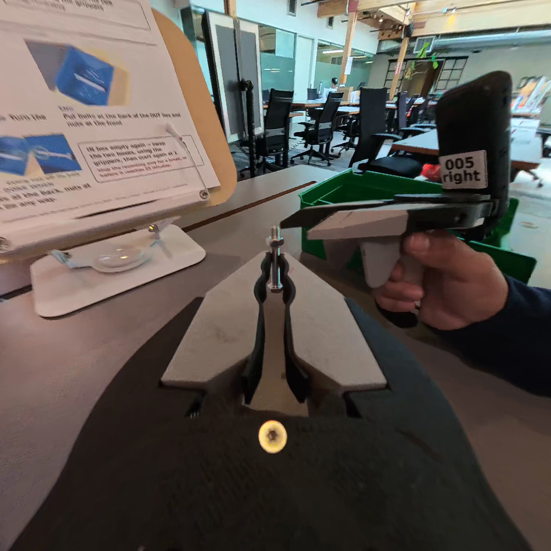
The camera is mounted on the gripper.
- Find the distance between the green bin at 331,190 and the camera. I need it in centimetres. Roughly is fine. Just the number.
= 45
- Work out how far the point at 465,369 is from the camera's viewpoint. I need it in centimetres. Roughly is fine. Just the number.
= 24
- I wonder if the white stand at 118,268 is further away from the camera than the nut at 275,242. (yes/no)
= yes
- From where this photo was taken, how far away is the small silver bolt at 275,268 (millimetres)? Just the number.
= 135
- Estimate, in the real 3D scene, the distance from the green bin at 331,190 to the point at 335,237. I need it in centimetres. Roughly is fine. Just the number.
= 34
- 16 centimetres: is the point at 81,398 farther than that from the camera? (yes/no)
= yes
